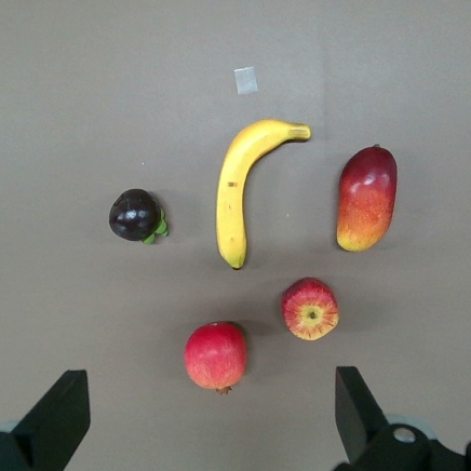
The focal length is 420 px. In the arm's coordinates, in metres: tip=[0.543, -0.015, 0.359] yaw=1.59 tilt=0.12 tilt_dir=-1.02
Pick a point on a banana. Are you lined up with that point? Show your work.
Banana: at (265, 134)
Spot straight below the gripper: (262, 226)
Gap right in the image ≈ 0.006 m
Gap up in the image ≈ 0.112 m
Image right, in the arm's axes = (cos(yaw), sin(yaw)) = (cos(1.59), sin(1.59)) = (-0.019, 1.000)
Image up, in the arm's axes = (-sin(yaw), cos(yaw)) = (-1.000, -0.019)
Move = gap right × image right + gap up × image up = 0.006 × (-0.019, 1.000) + 0.112 × (-1.000, -0.019) = (-0.112, 0.004) m
Goal = tip + move = (0.543, -0.015) + (-0.112, 0.004) = (0.431, -0.011) m
Distance to move = √((-0.112)² + 0.004²) = 0.112 m
Lined up (within 0.02 m)? 0.112 ≥ 0.02, so no
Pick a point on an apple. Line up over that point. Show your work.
Apple: at (308, 301)
Spot straight below the gripper: (262, 226)
Gap right in the image ≈ 0.055 m
Gap up in the image ≈ -0.078 m
Image right, in the arm's axes = (cos(yaw), sin(yaw)) = (cos(1.59), sin(1.59)) = (-0.019, 1.000)
Image up, in the arm's axes = (-sin(yaw), cos(yaw)) = (-1.000, -0.019)
Move = gap right × image right + gap up × image up = 0.055 × (-0.019, 1.000) + (-0.078) × (-1.000, -0.019) = (0.077, 0.056) m
Goal = tip + move = (0.543, -0.015) + (0.077, 0.056) = (0.620, 0.041) m
Distance to move = √(0.077² + 0.056²) = 0.095 m
Lined up already (within 0.02 m)? 0.095 ≥ 0.02, so no
